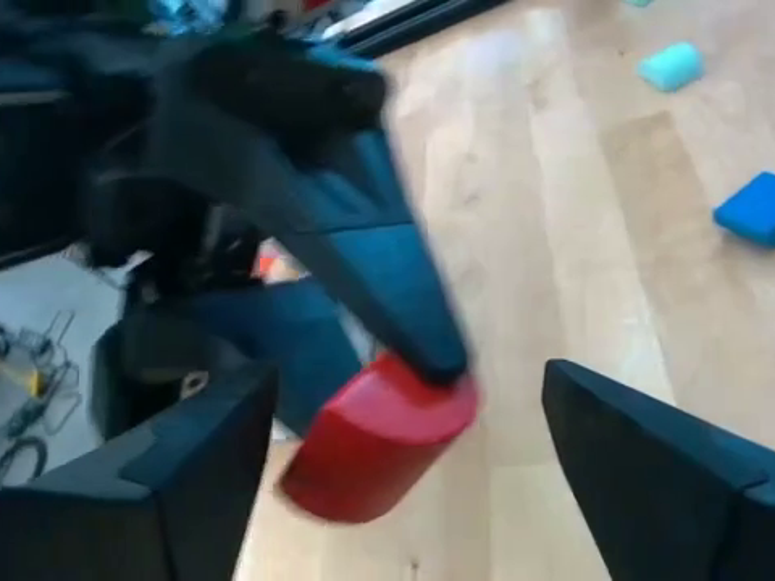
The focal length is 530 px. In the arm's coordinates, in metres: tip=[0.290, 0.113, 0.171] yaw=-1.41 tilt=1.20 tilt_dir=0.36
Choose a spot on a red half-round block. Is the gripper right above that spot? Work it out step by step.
Red half-round block: at (386, 426)
Where the gripper would land: (415, 386)
Error right in the picture ≈ 0.001 m
Error up in the picture ≈ -0.018 m
Picture right, in the arm's axes = (cos(yaw), sin(yaw)) = (cos(-1.41), sin(-1.41)) = (0.160, -0.987)
Picture up, in the arm's axes = (-sin(yaw), cos(yaw)) = (0.987, 0.160)
Move = error right · picture right + error up · picture up = 0.001 · (0.160, -0.987) + (-0.018) · (0.987, 0.160) = (-0.018, -0.004) m
Goal = tip + move = (0.290, 0.113) + (-0.018, -0.004) = (0.272, 0.109) m
Length of the move = √((-0.018)² + (-0.004)²) = 0.018 m
Lined up (within 0.02 m)? 0.018 < 0.02, so yes
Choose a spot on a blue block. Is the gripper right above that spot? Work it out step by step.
Blue block: at (762, 215)
Where the gripper would land: (415, 386)
Error right in the picture ≈ 0.140 m
Error up in the picture ≈ 0.157 m
Picture right, in the arm's axes = (cos(yaw), sin(yaw)) = (cos(-1.41), sin(-1.41)) = (0.160, -0.987)
Picture up, in the arm's axes = (-sin(yaw), cos(yaw)) = (0.987, 0.160)
Move = error right · picture right + error up · picture up = 0.140 · (0.160, -0.987) + 0.157 · (0.987, 0.160) = (0.177, -0.113) m
Goal = tip + move = (0.290, 0.113) + (0.177, -0.113) = (0.467, 0.000) m
Length of the move = √(0.177² + (-0.113)²) = 0.210 m
Lined up (within 0.02 m)? 0.210 ≥ 0.02, so no
